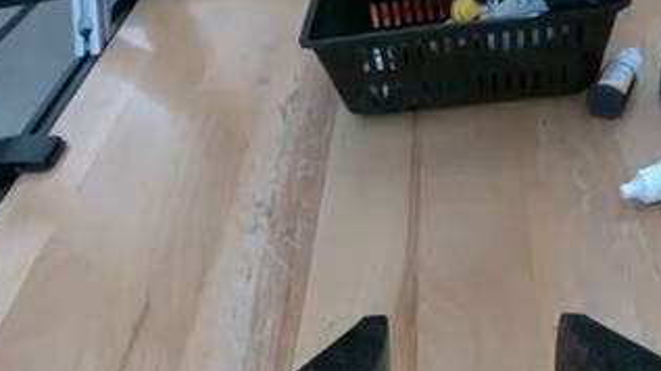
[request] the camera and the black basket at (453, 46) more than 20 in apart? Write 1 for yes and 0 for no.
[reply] 0
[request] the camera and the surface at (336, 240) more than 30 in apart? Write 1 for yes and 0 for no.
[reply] 0
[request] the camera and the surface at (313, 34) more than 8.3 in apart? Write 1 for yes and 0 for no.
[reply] 1
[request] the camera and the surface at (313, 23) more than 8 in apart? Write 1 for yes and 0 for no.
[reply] 1
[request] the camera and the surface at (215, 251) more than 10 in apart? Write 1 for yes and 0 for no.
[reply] 1
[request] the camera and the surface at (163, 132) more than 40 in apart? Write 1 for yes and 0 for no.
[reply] 0
